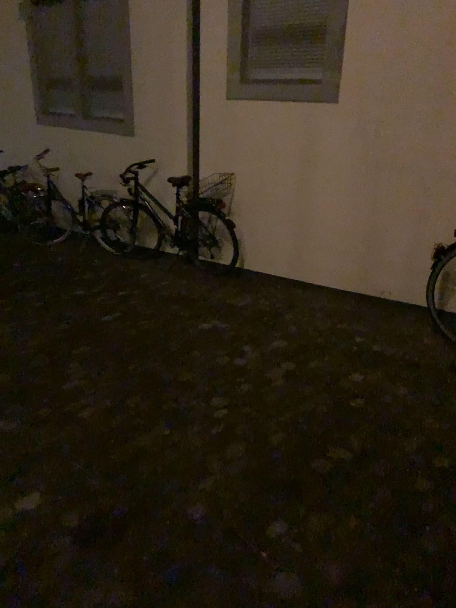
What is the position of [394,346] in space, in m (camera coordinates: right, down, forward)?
(1.06, 0.31, 3.19)

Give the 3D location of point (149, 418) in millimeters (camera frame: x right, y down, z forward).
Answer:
(-385, 600, 2498)

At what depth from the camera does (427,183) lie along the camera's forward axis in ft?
11.0

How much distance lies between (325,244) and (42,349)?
7.47ft

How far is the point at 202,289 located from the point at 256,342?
47.2 inches

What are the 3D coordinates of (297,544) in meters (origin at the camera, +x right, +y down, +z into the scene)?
(0.24, 0.84, 1.72)

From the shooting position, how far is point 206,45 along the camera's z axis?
439 centimetres

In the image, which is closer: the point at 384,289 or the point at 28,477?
the point at 28,477

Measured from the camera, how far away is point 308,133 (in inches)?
153

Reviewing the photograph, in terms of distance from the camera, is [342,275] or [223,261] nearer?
[342,275]

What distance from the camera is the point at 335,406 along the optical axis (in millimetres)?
2562

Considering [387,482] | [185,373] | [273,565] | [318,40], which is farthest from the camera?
[318,40]

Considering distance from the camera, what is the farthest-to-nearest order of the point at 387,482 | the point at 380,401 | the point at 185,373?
the point at 185,373 → the point at 380,401 → the point at 387,482

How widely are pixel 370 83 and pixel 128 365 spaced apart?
8.20 feet

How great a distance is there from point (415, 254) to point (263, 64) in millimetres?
1955

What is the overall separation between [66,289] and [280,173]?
6.97ft

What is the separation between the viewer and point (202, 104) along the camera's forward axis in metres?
4.57

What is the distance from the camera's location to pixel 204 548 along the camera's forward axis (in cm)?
170

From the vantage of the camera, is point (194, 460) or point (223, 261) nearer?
point (194, 460)

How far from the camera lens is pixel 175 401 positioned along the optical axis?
2646 mm

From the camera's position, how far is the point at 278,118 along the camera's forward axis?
404 cm

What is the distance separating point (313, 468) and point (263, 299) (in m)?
2.12

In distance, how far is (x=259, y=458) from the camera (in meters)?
2.17
